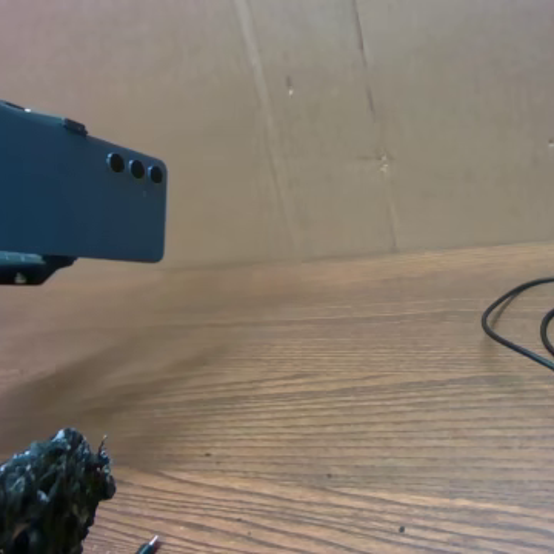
The lateral correction needed for the phone located at 17,185 is to the left.
To be level with the phone located at 17,185, the gripper must still advance 18.3 centimeters.
